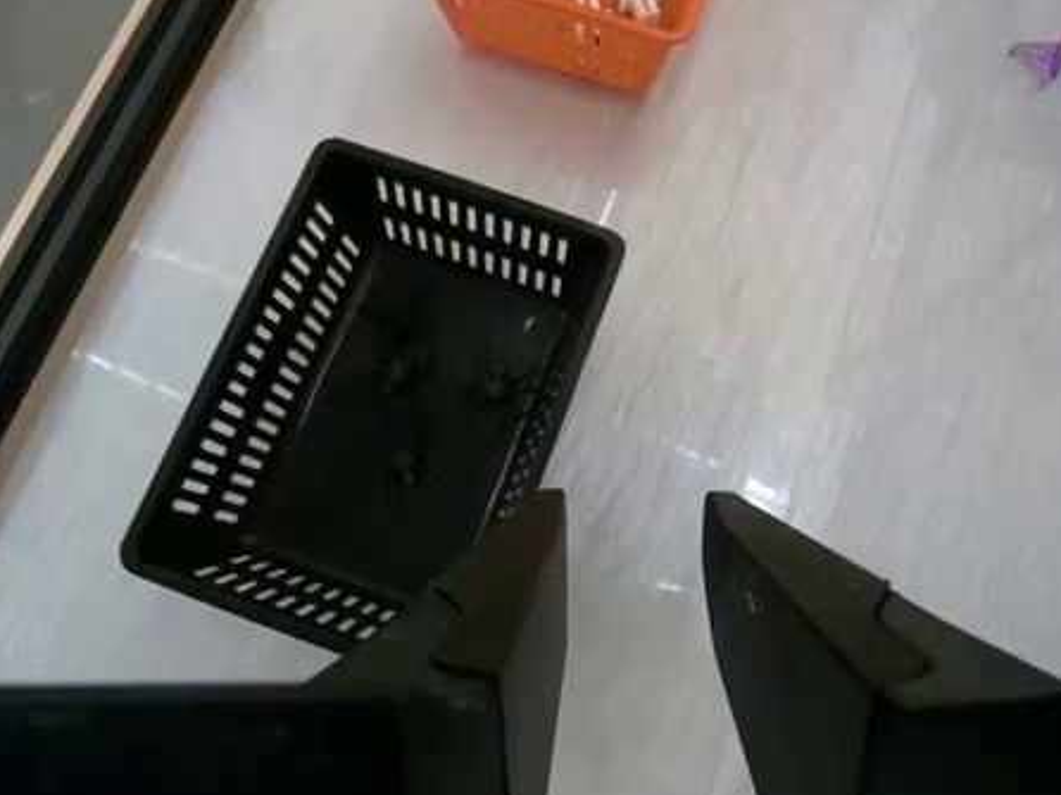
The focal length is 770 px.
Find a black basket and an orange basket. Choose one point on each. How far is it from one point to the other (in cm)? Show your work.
Black basket: at (362, 443), depth ≈ 29.1 cm
Orange basket: at (531, 13), depth ≈ 29.0 cm
Difference across the image ≈ 17.5 cm
Depth difference = 29.1 − 29.0 = 0.1 cm
Straight-line distance = √(difference across the image² + depth difference²) = √(17.5² + 0.1²) = 17.5 cm
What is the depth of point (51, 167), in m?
0.316
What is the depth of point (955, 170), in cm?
33.0
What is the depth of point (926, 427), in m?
0.303
